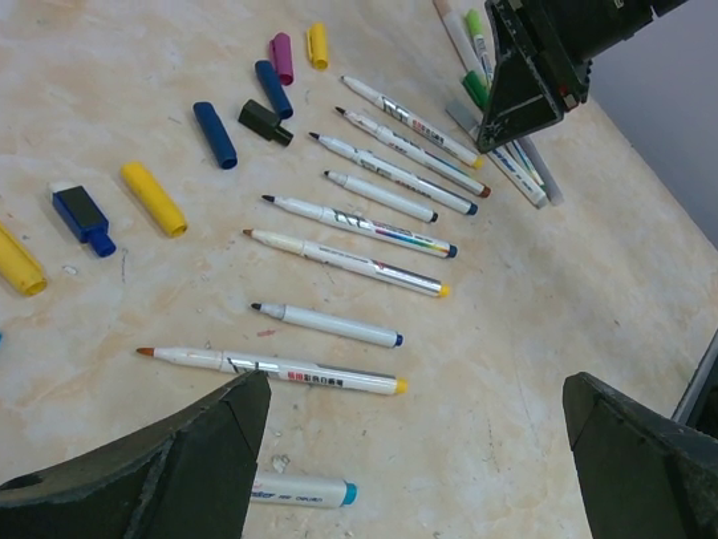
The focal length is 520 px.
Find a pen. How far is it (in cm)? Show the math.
Position in the image: (320, 252)
Edge pixels: (243, 229), (449, 292)
Apparent size = √((449 - 243)² + (292 - 229)²) = 215 px
True size ≈ 13.4 cm
Depth = focal length × true size / apparent size = 520 × 13.4 / 215 = 32.4 cm
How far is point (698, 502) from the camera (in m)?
0.078
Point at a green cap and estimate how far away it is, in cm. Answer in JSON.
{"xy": [474, 25], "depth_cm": 54.5}
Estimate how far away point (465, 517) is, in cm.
28.2
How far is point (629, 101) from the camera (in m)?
0.671
